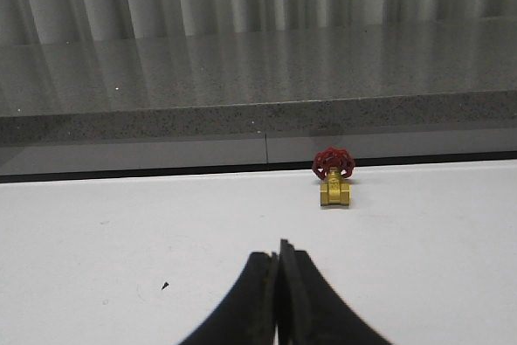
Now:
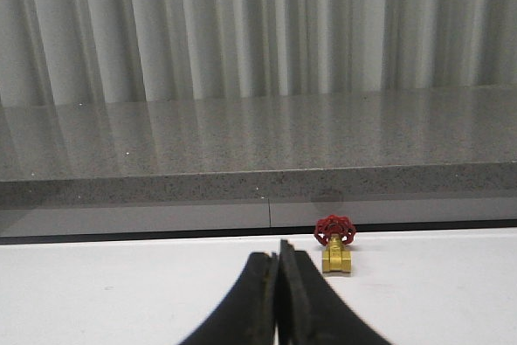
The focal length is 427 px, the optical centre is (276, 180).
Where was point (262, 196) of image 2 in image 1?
[258, 131]
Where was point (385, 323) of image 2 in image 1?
[383, 251]
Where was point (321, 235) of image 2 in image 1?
[320, 169]
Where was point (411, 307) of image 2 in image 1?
[410, 235]
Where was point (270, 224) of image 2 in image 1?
[267, 159]
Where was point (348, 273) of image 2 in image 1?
[347, 205]
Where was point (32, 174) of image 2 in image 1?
[19, 110]
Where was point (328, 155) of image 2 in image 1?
[327, 86]
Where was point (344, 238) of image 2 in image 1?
[343, 171]
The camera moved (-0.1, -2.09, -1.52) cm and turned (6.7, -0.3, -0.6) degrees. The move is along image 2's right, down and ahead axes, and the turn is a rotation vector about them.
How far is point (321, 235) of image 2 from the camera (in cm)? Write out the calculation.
In image 1: (320, 169)
Lens distortion: small
Without the rotation = (320, 169) rotated by (-6.7, 0.3, 0.6) degrees = (322, 220)
Parallax in y = 220 − 235 = -15 px
Pixels from centre = 220 − 180 = 40 px
Depth = (focal length × move down − pixels from centre × move ahead) / parallax = (427 × (-2.09) − 40 × (-1.52)) / (-15) = (-892.43 − (-60.8)) / (-15) = -831.63 / (-15) = 55.4 cm
